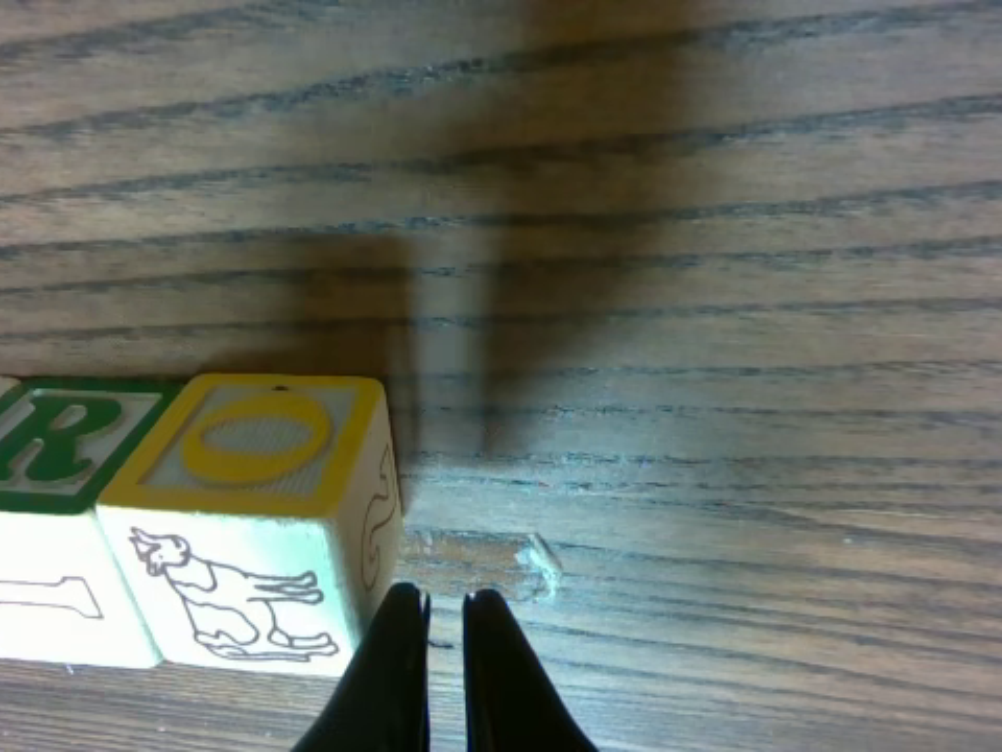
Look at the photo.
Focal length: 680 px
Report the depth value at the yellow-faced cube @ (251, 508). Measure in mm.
It's about 81mm away.
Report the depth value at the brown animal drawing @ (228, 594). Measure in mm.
It's about 87mm away.
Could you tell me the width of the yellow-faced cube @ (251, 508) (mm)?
It's about 42mm across.
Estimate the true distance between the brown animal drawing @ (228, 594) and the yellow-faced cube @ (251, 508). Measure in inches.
roughly 0.6in
